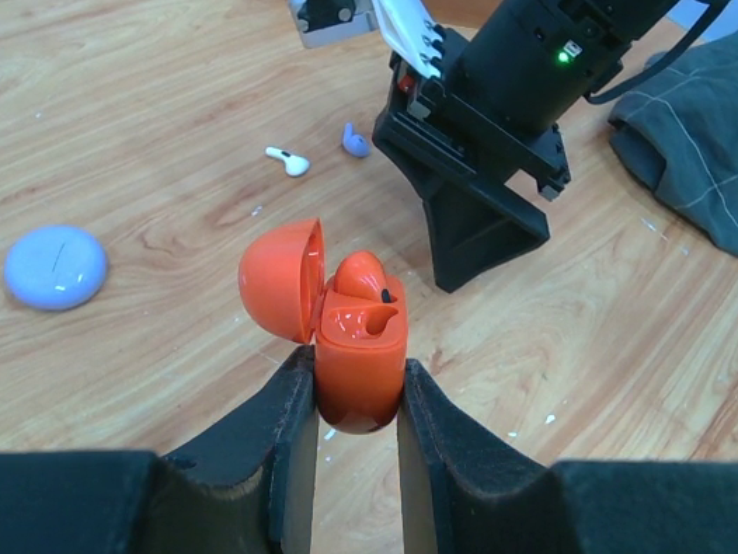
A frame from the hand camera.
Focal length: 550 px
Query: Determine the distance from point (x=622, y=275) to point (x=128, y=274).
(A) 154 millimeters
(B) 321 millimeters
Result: (B)
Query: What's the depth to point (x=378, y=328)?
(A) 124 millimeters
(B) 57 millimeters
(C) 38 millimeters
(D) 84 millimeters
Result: (A)
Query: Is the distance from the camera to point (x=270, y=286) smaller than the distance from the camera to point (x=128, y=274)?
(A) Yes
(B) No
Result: (A)
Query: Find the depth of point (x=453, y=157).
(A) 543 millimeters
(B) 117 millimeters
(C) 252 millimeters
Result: (C)
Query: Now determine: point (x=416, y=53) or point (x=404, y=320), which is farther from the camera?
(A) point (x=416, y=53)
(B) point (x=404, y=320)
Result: (A)
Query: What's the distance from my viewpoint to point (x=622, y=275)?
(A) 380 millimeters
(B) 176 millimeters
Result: (A)
